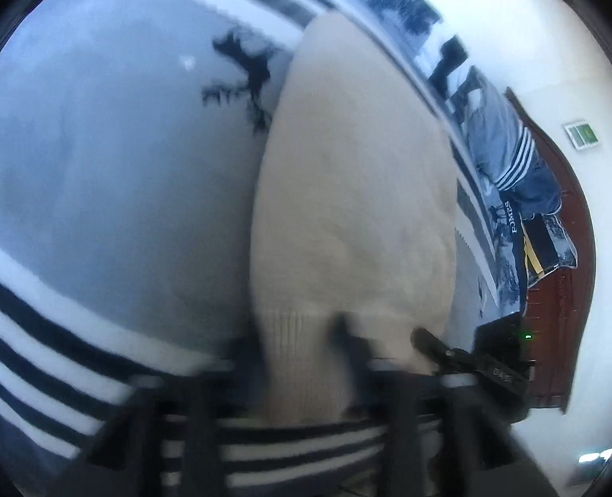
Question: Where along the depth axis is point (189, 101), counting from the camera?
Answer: About 10.2 cm.

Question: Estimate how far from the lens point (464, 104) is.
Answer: About 58.0 cm.

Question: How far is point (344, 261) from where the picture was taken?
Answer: About 12.9 cm.

